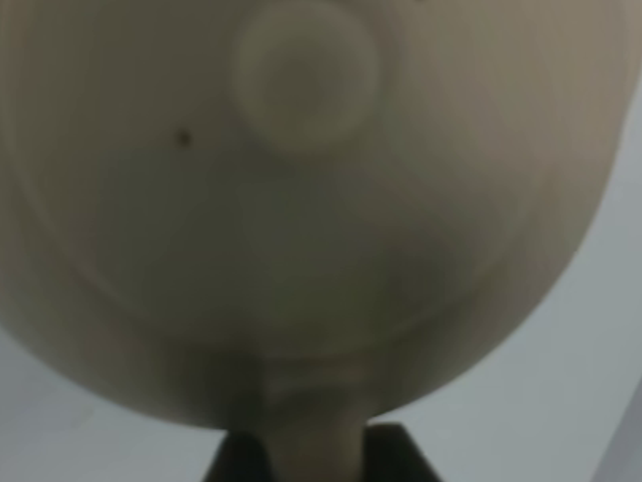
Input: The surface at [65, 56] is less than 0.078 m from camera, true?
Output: no
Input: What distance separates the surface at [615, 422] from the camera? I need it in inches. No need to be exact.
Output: about 21 in
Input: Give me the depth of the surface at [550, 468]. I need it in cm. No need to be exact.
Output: about 52 cm
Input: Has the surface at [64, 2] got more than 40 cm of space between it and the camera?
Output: no
